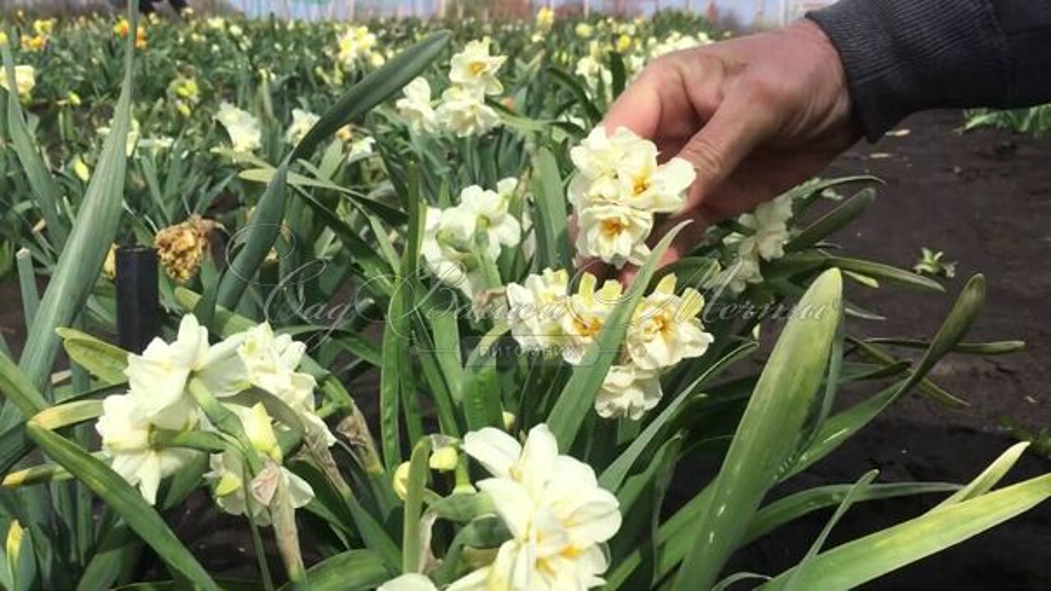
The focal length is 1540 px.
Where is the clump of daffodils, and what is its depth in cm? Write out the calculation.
Location: (184, 413)
Opposite edges: (103, 413), (323, 422)
Size in pixels = √((323 − 103)² + (422 − 413)²) = 220 px
Real size ≈ 8.8 cm
Depth = focal length × real size / size in pixels = 1540 × 8.8 / 220 = 61.6 cm
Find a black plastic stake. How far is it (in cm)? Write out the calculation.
Location: (137, 297)
Opposite edges: (136, 246), (137, 352)
Size in pixels = √((137 − 136)² + (352 − 246)²) = 106 px
Real size ≈ 5.2 cm
Depth = focal length × real size / size in pixels = 1540 × 5.2 / 106 = 75.5 cm
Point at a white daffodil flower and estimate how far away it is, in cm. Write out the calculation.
Location: (177, 371)
Opposite edges: (132, 397), (240, 344)
Size in pixels = √((240 − 132)² + (397 − 344)²) = 120 px
Real size ≈ 4.7 cm
Depth = focal length × real size / size in pixels = 1540 × 4.7 / 120 = 60.3 cm
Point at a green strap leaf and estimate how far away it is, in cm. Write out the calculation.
Location: (600, 354)
Opposite edges: (559, 448), (684, 222)
Size in pixels = √((684 − 559)² + (448 − 222)²) = 258 px
Real size ≈ 12.3 cm
Depth = focal length × real size / size in pixels = 1540 × 12.3 / 258 = 73.4 cm
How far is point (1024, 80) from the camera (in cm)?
93.3
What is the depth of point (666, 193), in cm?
80.9
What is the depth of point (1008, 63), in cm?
92.2
